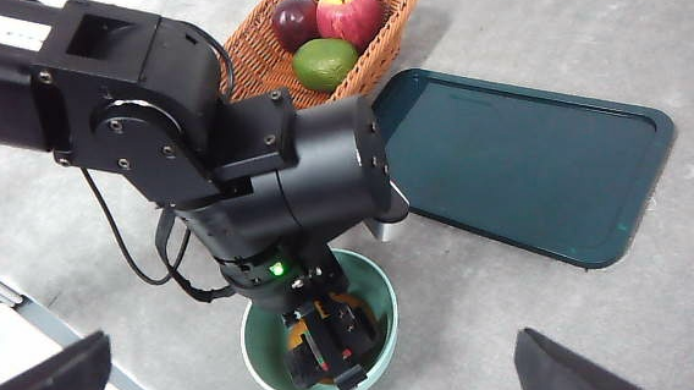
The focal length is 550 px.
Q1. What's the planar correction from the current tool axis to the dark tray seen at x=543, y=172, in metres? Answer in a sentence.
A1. Move the gripper 0.195 m to the right and 0.064 m down.

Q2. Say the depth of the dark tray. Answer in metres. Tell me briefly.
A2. 0.469 m from the camera.

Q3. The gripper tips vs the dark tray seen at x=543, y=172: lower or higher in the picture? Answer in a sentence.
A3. The gripper tips are lower in the picture.

